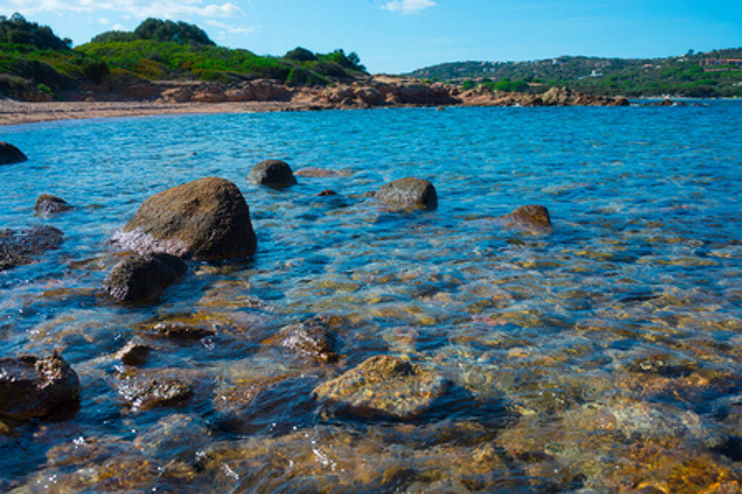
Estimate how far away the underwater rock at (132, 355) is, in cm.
438.7
